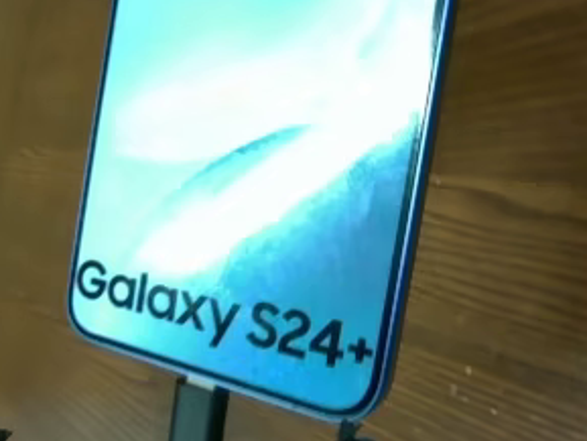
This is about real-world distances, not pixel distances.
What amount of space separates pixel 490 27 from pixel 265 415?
23.6cm

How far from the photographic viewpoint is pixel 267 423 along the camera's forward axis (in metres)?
0.383

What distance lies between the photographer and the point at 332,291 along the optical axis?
12.0cm

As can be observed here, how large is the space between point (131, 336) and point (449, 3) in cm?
8.8

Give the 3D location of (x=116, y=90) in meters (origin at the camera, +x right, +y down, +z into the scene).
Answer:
(-0.040, -0.029, 0.143)

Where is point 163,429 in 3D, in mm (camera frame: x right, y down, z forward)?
(-91, 147, 452)

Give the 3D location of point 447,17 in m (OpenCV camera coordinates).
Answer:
(0.025, -0.034, 0.118)

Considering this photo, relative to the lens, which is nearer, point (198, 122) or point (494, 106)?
point (198, 122)

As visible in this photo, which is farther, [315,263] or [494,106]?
[494,106]

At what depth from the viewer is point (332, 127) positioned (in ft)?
0.403

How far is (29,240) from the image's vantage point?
69.9 centimetres

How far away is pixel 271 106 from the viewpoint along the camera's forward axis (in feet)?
0.420

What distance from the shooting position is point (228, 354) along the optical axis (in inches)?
4.99

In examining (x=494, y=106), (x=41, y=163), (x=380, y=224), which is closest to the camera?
(x=380, y=224)

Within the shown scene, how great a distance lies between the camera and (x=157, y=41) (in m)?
0.140

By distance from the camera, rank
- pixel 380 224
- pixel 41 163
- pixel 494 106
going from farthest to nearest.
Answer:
pixel 41 163 > pixel 494 106 > pixel 380 224

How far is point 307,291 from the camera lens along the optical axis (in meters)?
0.122

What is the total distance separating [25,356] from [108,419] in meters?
0.196

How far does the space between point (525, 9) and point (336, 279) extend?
240 millimetres

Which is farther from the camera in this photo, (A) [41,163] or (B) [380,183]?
(A) [41,163]

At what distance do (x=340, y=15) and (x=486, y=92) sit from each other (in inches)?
8.37

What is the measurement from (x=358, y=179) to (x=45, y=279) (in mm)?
595

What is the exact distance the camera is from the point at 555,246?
0.934 ft
